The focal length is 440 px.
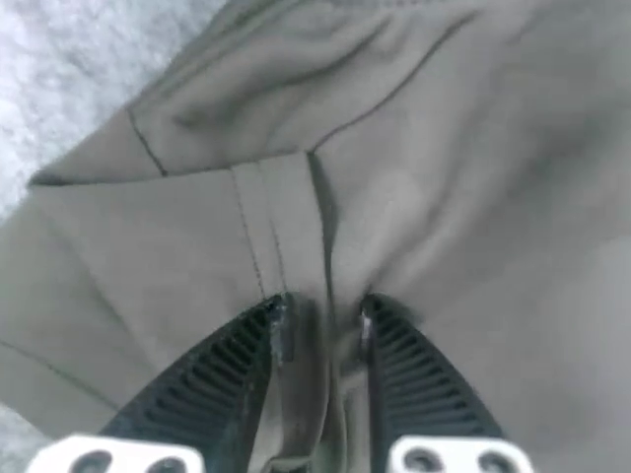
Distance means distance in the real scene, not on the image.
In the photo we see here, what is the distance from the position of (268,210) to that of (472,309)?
0.065 metres

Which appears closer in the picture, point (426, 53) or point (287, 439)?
point (426, 53)

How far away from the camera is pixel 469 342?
5.15 inches

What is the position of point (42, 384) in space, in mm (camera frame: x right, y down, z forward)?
(-80, 42, 126)

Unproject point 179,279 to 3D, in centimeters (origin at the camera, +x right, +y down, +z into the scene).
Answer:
(-4.0, 1.2, 12.1)

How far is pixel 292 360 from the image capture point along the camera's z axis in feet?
0.419

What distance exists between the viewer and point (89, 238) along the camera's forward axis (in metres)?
0.115

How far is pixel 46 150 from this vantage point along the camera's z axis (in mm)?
115

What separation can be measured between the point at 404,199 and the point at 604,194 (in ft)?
0.177

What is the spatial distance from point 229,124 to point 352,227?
4.1 centimetres

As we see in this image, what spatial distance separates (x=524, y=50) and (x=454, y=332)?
7.8cm

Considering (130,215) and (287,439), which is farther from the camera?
(287,439)

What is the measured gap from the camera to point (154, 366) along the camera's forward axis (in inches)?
4.98

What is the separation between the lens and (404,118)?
0.113m

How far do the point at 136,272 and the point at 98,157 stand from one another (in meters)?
0.031

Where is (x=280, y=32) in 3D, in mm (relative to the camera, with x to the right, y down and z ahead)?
(-10, -48, 104)

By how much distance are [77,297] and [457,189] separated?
10.6cm

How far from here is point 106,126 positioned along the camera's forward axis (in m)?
0.112

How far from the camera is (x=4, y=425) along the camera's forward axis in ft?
0.445

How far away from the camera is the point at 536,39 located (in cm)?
11.0
